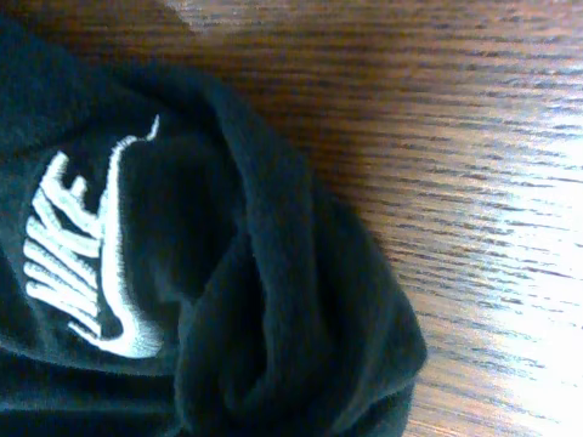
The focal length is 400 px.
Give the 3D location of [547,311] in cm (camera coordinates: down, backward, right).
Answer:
(1.7, -7.4, 4.6)

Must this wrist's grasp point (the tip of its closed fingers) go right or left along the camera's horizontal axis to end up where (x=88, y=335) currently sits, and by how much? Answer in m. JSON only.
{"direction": "left", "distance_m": 0.035}

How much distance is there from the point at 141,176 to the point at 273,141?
2.3 cm

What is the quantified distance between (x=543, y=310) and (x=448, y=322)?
0.02m

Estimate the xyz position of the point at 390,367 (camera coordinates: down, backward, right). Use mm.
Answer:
(27, -73, 18)

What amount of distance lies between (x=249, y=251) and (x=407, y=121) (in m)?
0.03

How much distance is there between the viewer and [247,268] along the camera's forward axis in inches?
2.62

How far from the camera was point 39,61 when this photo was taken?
0.225 ft

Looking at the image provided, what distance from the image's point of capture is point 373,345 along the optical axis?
0.224ft

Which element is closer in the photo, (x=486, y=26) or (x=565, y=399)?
(x=486, y=26)

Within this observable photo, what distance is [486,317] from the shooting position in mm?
78

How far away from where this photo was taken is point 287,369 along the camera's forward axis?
63mm

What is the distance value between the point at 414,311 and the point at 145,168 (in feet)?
0.19

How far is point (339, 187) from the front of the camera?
71 mm

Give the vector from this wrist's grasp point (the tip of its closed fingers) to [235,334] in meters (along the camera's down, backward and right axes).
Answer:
(-0.015, 0.027, -0.001)

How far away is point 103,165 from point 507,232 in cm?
7.0

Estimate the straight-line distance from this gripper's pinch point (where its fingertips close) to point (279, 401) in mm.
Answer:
32

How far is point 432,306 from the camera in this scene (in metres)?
0.08

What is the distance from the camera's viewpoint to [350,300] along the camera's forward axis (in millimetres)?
68

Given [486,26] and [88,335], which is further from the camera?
[88,335]

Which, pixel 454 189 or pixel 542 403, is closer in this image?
pixel 454 189

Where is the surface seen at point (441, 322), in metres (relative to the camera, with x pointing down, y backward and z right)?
(0.021, -0.082, 0.030)

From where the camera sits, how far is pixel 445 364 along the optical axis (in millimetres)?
88

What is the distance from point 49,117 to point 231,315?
5.0cm
